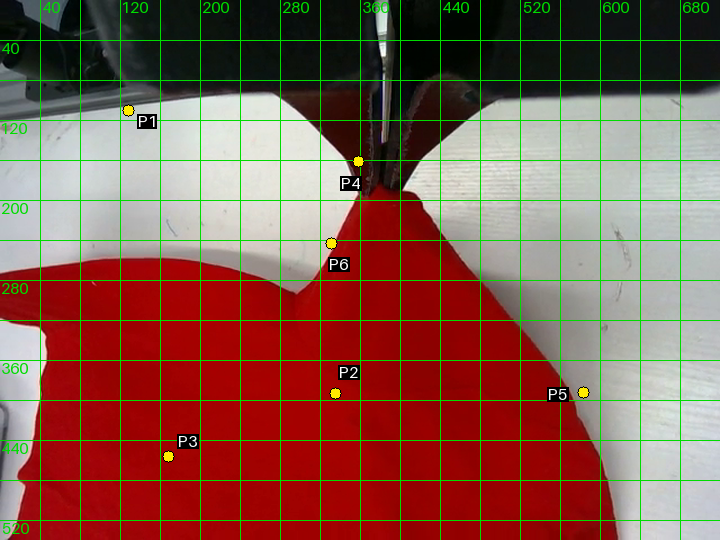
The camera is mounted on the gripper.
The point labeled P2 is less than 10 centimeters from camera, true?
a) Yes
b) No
b
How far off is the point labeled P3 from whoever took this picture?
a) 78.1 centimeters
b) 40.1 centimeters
b
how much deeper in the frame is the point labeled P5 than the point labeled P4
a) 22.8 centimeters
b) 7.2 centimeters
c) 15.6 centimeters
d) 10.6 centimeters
c
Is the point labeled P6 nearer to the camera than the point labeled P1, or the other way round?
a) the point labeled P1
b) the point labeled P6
b
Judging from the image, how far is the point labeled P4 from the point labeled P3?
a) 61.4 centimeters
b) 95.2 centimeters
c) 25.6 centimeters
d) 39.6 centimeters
d
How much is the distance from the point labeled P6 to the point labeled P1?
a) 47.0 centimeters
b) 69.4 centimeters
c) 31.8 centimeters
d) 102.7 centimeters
c
